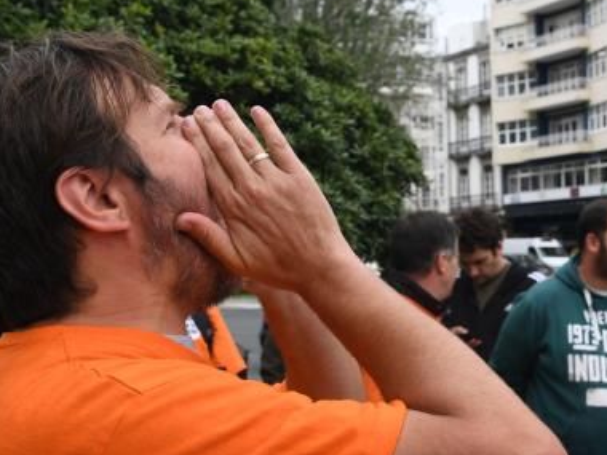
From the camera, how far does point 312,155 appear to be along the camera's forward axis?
6.60m

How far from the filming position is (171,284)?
4.47ft

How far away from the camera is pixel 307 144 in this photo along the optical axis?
6.56m

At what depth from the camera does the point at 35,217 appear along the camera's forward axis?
4.41ft

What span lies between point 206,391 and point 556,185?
57.6m

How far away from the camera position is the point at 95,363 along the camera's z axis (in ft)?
4.12

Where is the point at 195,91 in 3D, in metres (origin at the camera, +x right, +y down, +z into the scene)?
(-0.63, -0.81, 6.33)

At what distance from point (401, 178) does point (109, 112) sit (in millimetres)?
6207

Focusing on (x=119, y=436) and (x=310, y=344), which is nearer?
(x=119, y=436)

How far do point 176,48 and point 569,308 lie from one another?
10.1 ft

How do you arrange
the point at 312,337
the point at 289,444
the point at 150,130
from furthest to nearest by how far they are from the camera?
the point at 312,337 → the point at 150,130 → the point at 289,444

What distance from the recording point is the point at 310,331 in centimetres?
163

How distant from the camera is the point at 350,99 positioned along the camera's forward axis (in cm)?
734

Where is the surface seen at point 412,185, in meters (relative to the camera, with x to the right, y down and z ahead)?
(0.84, -0.31, 7.83)

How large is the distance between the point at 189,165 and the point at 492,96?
199 feet

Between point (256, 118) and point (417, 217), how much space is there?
3.12 meters

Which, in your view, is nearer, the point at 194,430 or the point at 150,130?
the point at 194,430

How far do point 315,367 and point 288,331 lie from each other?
0.08 meters

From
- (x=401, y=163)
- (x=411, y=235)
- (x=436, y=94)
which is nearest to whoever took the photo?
(x=411, y=235)

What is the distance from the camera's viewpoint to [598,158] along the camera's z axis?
53.9 m

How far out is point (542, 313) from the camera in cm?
438

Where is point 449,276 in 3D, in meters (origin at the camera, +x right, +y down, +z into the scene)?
(0.61, 0.21, 4.26)

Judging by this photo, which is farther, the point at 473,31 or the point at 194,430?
the point at 473,31
